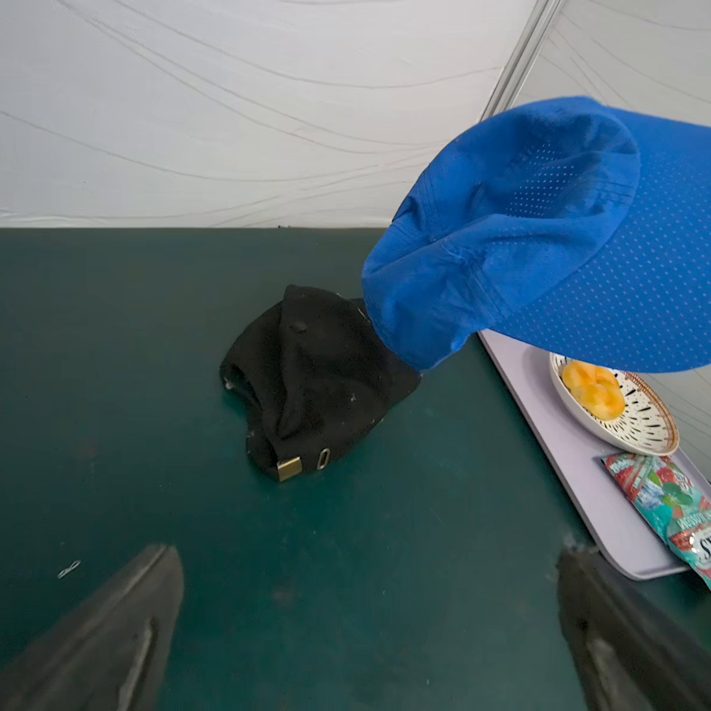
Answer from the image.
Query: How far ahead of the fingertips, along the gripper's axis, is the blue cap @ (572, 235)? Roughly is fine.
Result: 14 cm
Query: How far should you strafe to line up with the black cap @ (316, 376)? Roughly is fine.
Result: 5 cm left
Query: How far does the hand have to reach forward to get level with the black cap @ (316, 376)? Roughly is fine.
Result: 26 cm
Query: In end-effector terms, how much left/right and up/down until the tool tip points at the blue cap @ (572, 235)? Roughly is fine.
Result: 10 cm right; 4 cm up
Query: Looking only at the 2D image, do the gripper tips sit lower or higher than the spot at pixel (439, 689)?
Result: higher
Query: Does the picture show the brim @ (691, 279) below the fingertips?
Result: no
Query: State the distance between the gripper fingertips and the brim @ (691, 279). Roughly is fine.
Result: 20 cm
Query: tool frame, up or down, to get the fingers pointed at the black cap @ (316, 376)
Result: down
